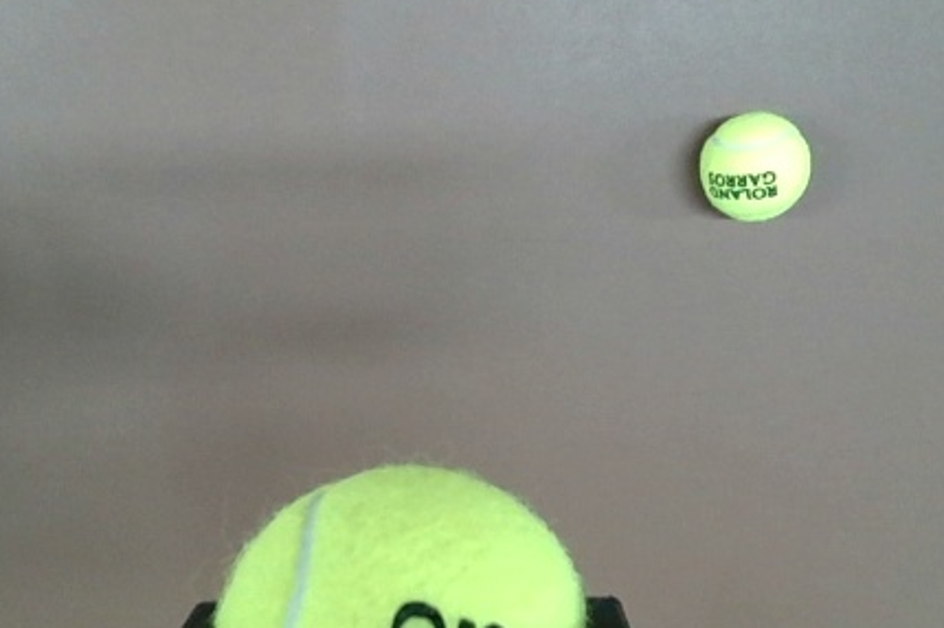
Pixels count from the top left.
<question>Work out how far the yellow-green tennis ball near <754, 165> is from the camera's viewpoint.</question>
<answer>Depth: 52.1 centimetres.</answer>
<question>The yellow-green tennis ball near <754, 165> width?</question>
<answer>Somewhere near 6.6 centimetres.</answer>
